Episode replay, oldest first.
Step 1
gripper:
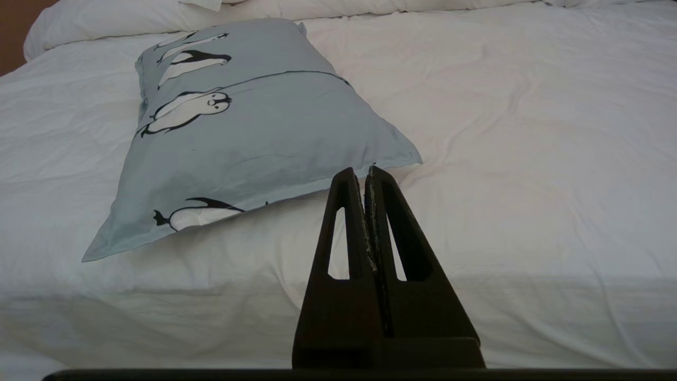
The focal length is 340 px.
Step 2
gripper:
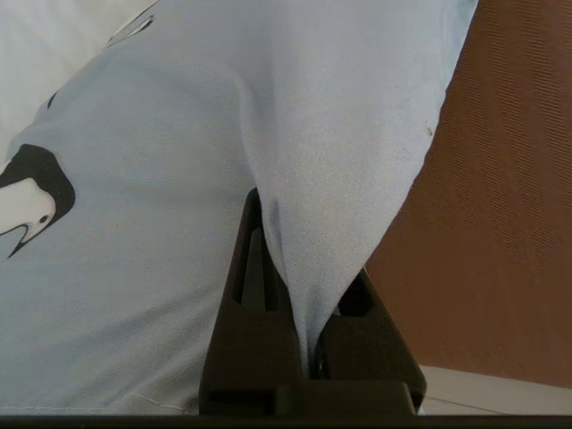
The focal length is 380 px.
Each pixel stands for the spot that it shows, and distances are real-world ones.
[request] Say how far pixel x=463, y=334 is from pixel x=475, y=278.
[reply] 0.080 metres
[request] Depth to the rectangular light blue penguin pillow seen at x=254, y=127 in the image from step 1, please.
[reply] 0.395 metres
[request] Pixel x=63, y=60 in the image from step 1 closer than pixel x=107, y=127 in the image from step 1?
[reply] no
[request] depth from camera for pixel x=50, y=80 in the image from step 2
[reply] 0.427 metres
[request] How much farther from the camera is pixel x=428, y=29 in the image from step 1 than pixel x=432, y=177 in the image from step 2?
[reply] 0.514 metres
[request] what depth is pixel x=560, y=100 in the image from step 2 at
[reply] 0.350 metres
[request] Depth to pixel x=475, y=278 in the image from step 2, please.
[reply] 0.441 metres
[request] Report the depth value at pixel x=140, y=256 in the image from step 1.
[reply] 0.422 metres
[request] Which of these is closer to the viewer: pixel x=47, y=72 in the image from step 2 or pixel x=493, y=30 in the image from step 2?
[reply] pixel x=493, y=30 in the image from step 2
